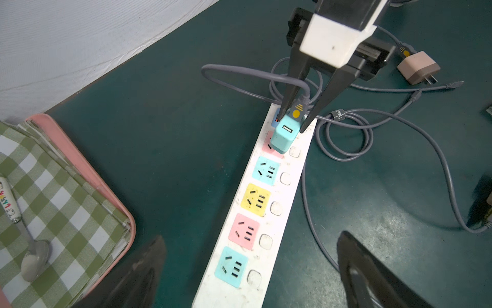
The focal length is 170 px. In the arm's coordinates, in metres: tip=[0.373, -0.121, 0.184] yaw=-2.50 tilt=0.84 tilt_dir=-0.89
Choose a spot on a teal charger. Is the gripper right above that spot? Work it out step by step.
Teal charger: at (285, 134)
Spot straight below the gripper: (248, 230)
Error right in the picture ≈ 0.047 m
Error up in the picture ≈ 0.101 m
Picture right, in the arm's axes = (cos(yaw), sin(yaw)) = (cos(-2.50), sin(-2.50)) = (-0.801, -0.598)
Picture up, in the arm's axes = (-sin(yaw), cos(yaw)) = (0.598, -0.801)
Move = error right · picture right + error up · picture up = 0.047 · (-0.801, -0.598) + 0.101 · (0.598, -0.801) = (0.023, -0.109) m
Target = tip + move = (0.373, -0.121) + (0.023, -0.109) = (0.396, -0.230) m
Length of the move = √(0.023² + (-0.109)²) = 0.111 m
Lined up (within 0.02 m)? 0.111 ≥ 0.02, so no
